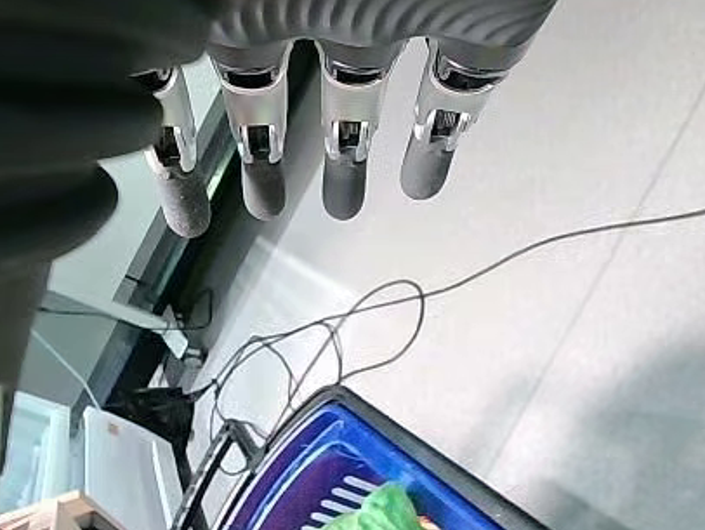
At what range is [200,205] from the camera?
16.9cm

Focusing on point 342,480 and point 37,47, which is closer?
point 37,47

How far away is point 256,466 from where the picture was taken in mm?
506

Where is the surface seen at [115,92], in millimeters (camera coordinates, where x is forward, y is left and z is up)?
(65, 27, 20)

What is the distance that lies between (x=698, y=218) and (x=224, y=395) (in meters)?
1.202

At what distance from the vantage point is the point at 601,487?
2.193 ft

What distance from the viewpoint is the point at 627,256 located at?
802mm

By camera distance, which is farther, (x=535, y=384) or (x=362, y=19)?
(x=535, y=384)

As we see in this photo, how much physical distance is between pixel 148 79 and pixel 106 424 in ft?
4.953

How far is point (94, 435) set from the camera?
1.306 meters

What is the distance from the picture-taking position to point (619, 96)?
3.180 feet

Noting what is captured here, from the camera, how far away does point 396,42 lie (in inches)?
4.40

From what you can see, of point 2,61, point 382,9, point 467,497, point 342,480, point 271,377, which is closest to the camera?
point 2,61

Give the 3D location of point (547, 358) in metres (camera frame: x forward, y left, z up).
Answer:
(0.810, -0.279, -0.137)

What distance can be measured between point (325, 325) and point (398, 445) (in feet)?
3.082

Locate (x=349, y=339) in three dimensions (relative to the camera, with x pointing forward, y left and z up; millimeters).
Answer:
(1198, 5, -163)

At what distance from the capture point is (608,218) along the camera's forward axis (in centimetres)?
85.8

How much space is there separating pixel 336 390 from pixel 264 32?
0.389 m

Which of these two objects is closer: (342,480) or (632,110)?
(342,480)

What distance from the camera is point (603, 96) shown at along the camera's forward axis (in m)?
0.994

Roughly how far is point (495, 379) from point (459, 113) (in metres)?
0.762

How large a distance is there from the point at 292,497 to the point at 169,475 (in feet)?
3.396

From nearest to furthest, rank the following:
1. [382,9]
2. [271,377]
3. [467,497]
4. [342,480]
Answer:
[382,9] → [467,497] → [342,480] → [271,377]
